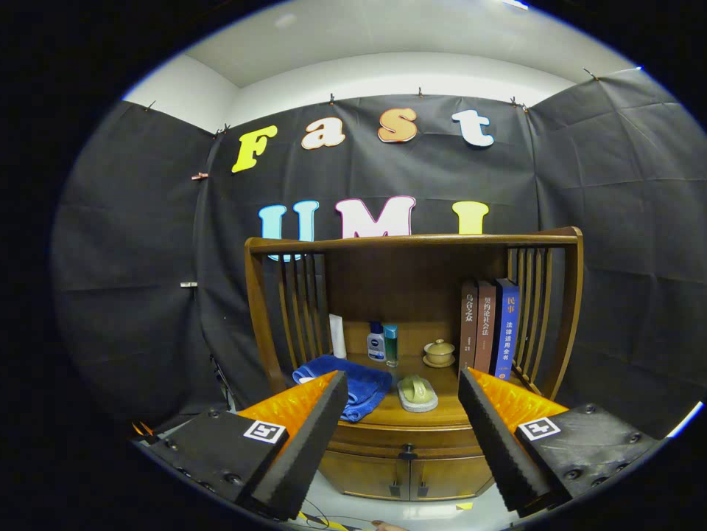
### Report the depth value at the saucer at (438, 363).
Its depth is about 54.7 centimeters.

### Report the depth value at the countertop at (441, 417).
Its depth is about 34.7 centimeters.

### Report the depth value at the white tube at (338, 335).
Its depth is about 64.2 centimeters.

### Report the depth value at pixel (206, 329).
Its depth is about 122.3 centimeters.

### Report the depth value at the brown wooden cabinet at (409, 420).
Its depth is about 35.5 centimeters.

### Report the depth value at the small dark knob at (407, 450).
Its depth is about 31.5 centimeters.

